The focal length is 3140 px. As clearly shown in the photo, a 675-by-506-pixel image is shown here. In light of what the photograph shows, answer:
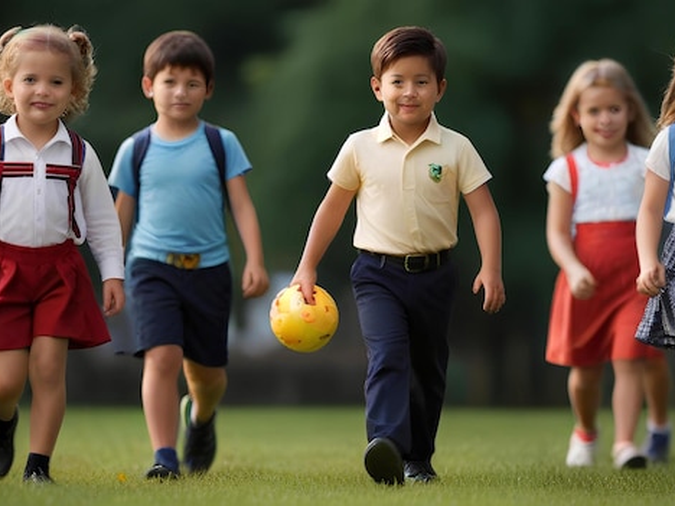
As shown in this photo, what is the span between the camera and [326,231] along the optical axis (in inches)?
573

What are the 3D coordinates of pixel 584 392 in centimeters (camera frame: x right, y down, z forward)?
(143, 81, 1810)

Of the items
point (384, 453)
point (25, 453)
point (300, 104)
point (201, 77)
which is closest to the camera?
point (384, 453)

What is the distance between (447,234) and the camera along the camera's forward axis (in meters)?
14.5

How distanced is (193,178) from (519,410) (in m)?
17.6

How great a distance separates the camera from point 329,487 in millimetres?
13626

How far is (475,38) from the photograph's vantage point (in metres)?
32.3

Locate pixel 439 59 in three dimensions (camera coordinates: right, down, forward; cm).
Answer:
(46, -88, 1434)

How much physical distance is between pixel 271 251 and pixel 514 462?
1539 centimetres

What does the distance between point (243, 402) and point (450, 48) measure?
10069 mm

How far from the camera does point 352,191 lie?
14.6 metres

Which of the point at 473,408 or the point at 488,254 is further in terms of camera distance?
the point at 473,408

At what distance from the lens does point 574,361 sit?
1784 centimetres

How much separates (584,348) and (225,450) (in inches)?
146

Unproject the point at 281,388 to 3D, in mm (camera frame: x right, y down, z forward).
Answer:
(-734, 1793, 41506)

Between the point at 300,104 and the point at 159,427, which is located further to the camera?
the point at 300,104

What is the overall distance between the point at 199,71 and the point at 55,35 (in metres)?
2.17

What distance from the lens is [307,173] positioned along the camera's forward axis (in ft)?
105

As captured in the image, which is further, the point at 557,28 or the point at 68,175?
the point at 557,28

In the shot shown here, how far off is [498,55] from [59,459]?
14678mm

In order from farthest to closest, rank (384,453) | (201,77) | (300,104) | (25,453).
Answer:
1. (300,104)
2. (25,453)
3. (201,77)
4. (384,453)

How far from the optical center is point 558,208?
17680 mm

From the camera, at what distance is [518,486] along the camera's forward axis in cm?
1385
